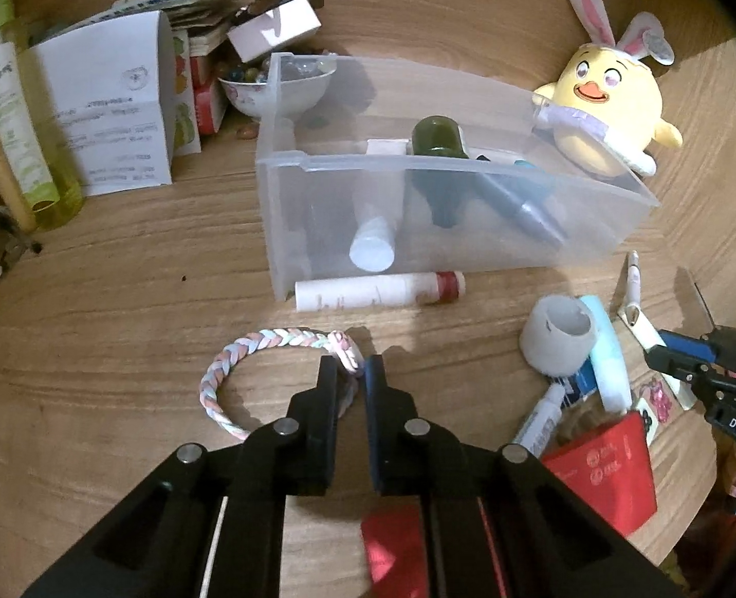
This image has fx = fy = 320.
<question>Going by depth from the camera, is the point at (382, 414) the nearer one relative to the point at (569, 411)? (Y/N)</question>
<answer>Y</answer>
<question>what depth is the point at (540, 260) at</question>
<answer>18.5 cm</answer>
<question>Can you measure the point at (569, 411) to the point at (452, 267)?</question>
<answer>10.1 cm</answer>
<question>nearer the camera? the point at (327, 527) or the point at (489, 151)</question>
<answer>The point at (327, 527)</answer>
